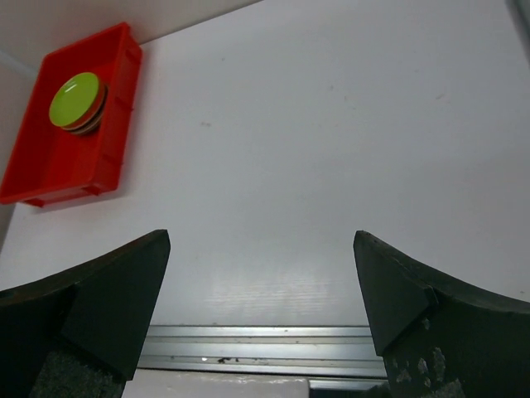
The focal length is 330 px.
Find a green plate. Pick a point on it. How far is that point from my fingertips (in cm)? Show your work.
Where the fingertips would meet: pixel (259, 238), depth ≈ 14.9 cm
Green plate: pixel (74, 99), depth ≈ 77.5 cm
Ahead = object depth − fingertip depth = 77.5 − 14.9 = 62.6 cm
Right of the fingertips ≈ -47.0 cm
Down from the fingertips ≈ -25.4 cm
Distance = √(ahead² + right² + down²) = √(62.6² + (-47.0)² + (-25.4)²) = 82.3 cm
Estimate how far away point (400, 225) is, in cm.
45.9
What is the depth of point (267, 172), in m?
0.570
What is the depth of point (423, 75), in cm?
52.8
